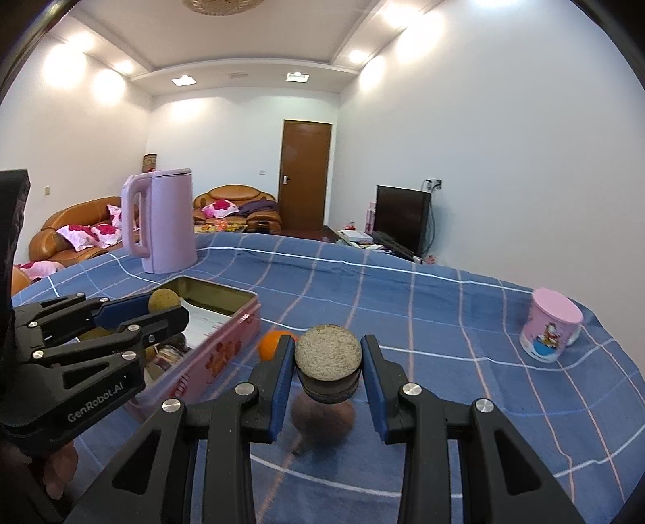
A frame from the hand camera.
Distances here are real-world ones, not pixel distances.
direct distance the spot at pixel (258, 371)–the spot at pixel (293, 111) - 4.7m
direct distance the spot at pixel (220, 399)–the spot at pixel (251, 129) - 4.6m
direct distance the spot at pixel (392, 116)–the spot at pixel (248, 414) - 2.6m
